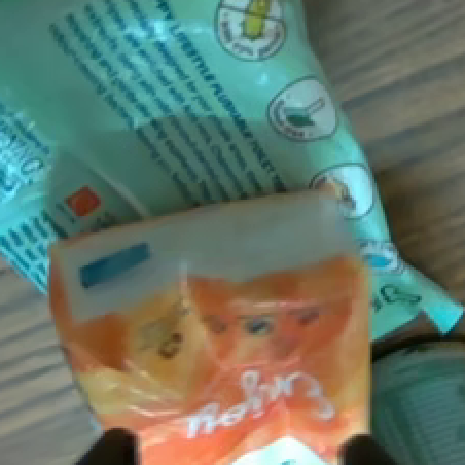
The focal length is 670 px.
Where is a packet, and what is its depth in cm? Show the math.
Location: (208, 297)
Edges: (91, 405), (368, 333)
Span in the image = sqrt((368 - 91)^2 + (405 - 333)^2) = 286 px
Real span: about 4.9 cm
Depth = focal length * real span / span in the image = 670 * 4.9 / 286 = 11.5 cm
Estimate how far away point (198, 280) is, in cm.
10.9
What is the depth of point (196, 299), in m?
0.108
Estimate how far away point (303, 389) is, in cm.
12.1
